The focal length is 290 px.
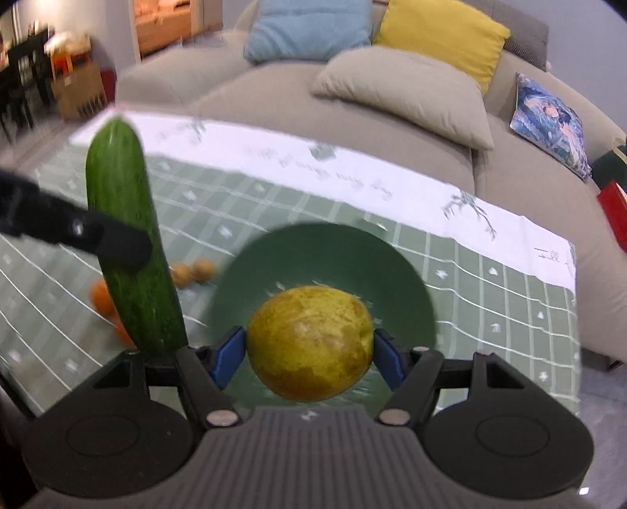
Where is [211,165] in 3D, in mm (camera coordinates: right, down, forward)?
(-170, -170, 464)

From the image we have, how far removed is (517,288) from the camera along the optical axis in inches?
14.41

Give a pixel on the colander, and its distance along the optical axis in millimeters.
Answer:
(325, 255), 306 millimeters

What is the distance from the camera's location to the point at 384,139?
0.556 meters

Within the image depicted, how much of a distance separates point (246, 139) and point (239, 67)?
0.506 meters

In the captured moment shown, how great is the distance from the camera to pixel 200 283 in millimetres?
329

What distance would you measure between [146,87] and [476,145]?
878 mm

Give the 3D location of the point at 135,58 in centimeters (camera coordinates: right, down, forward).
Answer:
(-135.3, -158.9, 154.6)

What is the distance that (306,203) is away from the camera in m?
0.421

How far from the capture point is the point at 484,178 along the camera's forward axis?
0.543 m

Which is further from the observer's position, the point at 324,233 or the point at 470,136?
the point at 470,136

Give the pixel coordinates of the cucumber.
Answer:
[145, 297]

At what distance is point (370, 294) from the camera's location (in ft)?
0.971

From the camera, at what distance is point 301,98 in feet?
2.066

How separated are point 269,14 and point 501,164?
0.922m

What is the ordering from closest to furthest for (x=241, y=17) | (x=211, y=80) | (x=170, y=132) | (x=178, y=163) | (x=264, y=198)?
(x=264, y=198)
(x=178, y=163)
(x=170, y=132)
(x=211, y=80)
(x=241, y=17)

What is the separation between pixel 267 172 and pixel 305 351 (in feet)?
1.327

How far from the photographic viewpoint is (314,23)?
74.7 centimetres

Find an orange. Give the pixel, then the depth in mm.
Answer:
(101,298), 269 mm

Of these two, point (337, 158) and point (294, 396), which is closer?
point (294, 396)

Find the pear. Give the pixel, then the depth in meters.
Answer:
[309, 343], 0.107 meters
